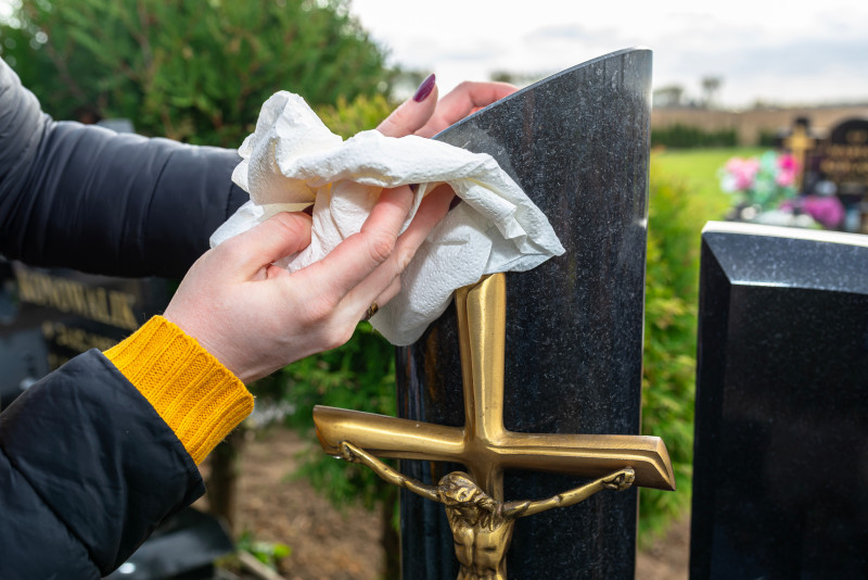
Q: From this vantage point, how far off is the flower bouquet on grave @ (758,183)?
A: about 384.3 centimeters
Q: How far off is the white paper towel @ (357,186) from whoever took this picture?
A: about 67.8 centimeters
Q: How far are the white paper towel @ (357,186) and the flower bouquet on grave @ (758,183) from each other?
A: about 340.6 centimeters
